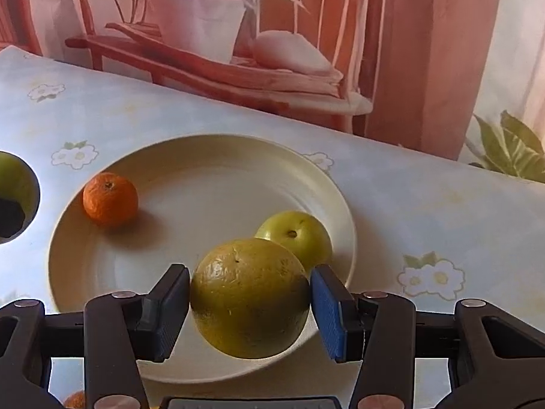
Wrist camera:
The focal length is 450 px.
- Knock the small orange at pixel (110, 199) into the small green apple-like fruit at pixel (295, 234): which way does the small green apple-like fruit at pixel (295, 234) go on camera, right or left?
1. right
2. left
- 1.
- After turning this image a quarter turn counterclockwise, is the small orange at pixel (110, 199) above or below the yellow-green fruit at pixel (250, 297)?
1. above
2. below
- 2.
- Applying a synthetic depth-of-field filter focused right near the lens, which would lose more detail, the small green apple-like fruit at pixel (295, 234) or the yellow-green fruit at pixel (250, 297)?
1. the yellow-green fruit
2. the small green apple-like fruit
- 2.
